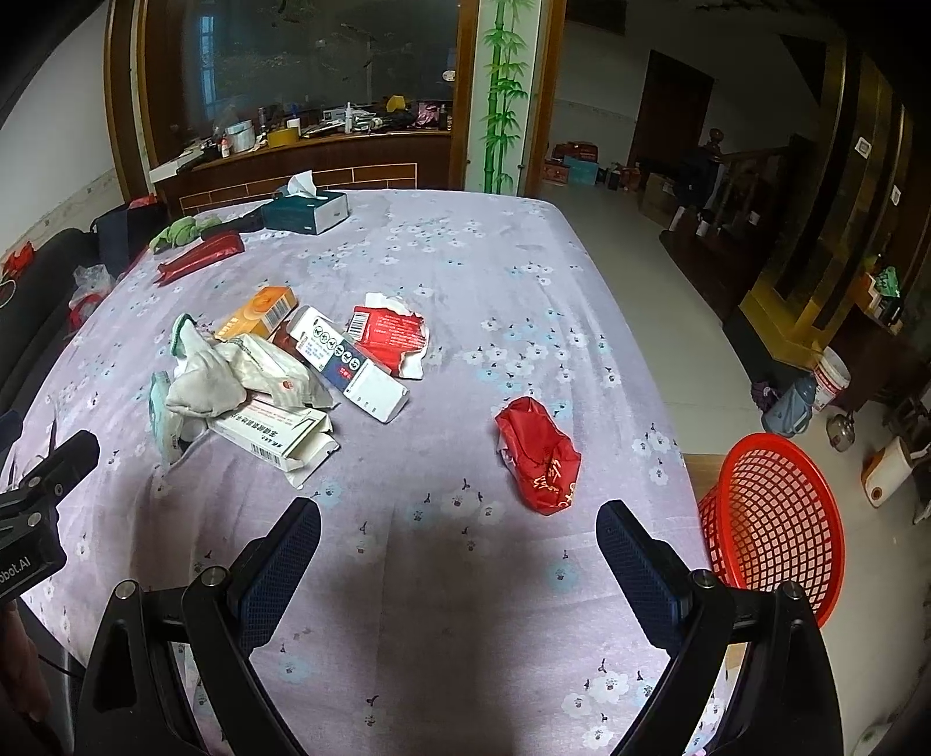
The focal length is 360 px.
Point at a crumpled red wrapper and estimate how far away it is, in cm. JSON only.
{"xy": [537, 457], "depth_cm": 23.9}
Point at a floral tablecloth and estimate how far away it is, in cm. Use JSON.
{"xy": [523, 279], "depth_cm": 44.4}
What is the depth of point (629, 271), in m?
2.077
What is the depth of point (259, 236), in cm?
51.9
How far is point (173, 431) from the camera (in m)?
0.225
